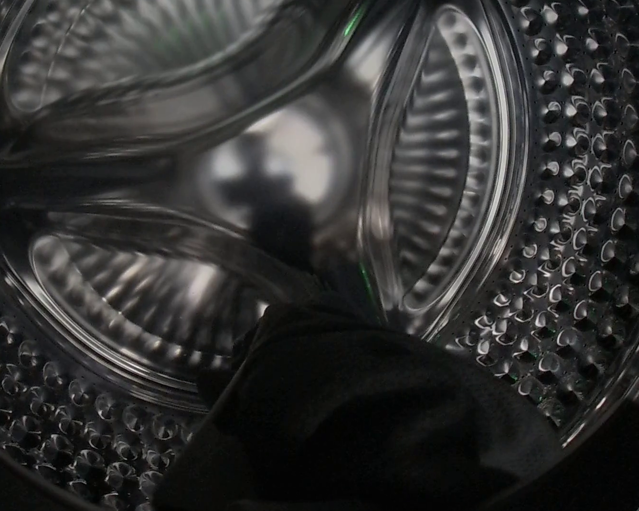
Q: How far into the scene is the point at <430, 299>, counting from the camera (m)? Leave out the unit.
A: 0.257
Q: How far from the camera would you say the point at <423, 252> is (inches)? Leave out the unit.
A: 9.3
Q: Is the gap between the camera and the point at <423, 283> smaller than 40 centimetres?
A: yes
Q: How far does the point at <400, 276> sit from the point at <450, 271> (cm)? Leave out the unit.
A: 6.6
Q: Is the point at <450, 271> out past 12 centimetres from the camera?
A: yes
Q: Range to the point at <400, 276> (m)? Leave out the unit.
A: 0.232
